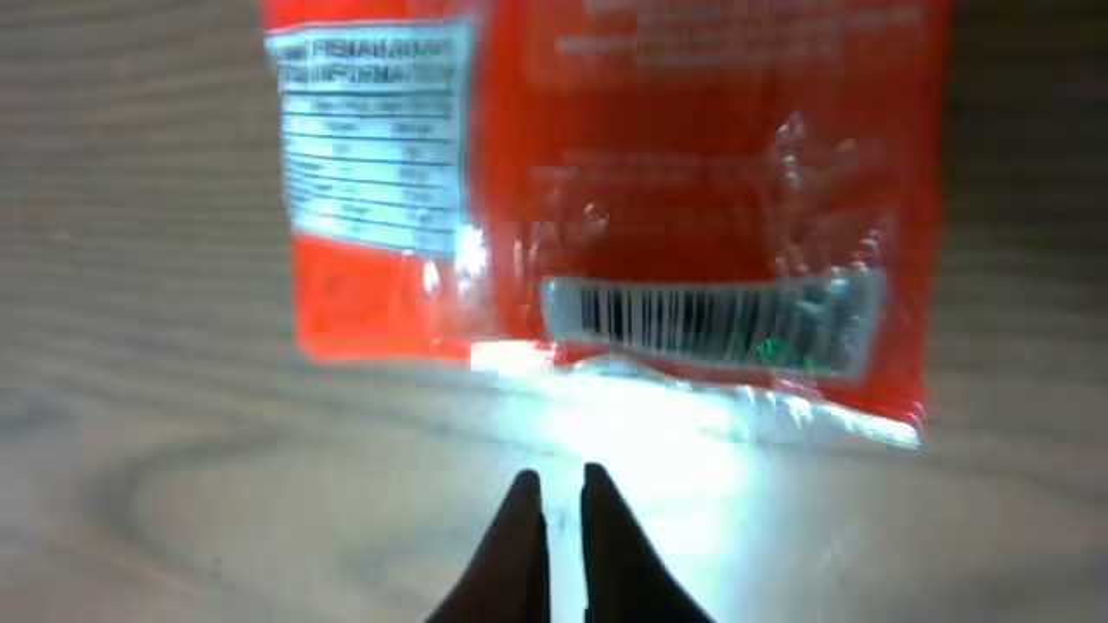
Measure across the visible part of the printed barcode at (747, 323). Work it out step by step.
Physical size: about 4.0 cm
Edge pixels: (546, 323), (878, 323)
Size in pixels = 878 - 546 = 332 px
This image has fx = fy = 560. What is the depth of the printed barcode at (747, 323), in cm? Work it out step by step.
Distance from the camera = focal length * physical size / size in pixels = 560 * 4.0 / 332 = 6.7 cm
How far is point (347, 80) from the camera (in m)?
0.072
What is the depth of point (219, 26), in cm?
10.5
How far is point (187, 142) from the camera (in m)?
0.117
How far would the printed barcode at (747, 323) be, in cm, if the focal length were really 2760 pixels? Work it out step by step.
Distance from the camera = focal length * physical size / size in pixels = 2760 * 4.0 / 332 = 33.3 cm
